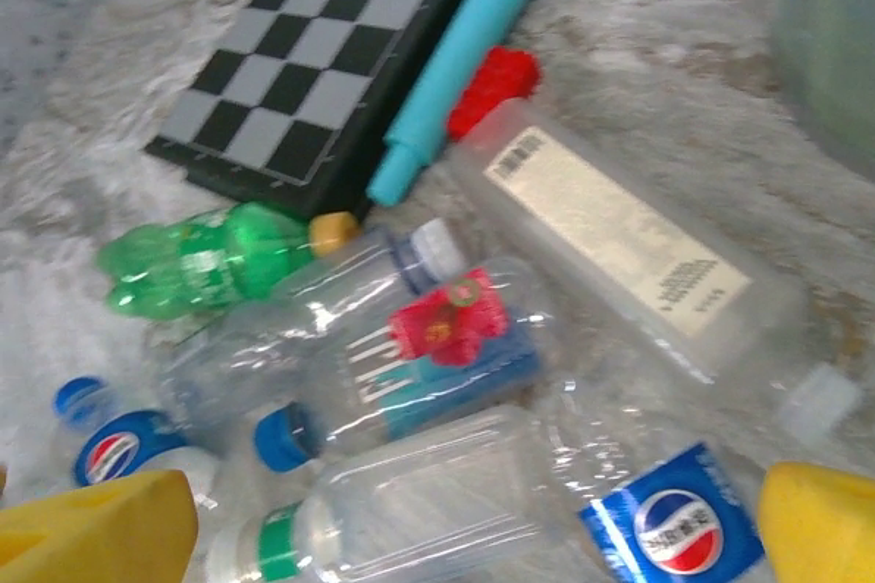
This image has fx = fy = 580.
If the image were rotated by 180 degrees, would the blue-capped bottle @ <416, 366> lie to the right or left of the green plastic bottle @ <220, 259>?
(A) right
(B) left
B
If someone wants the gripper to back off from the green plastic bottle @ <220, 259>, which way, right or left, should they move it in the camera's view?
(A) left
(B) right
B
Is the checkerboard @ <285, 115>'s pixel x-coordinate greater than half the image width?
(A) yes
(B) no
B
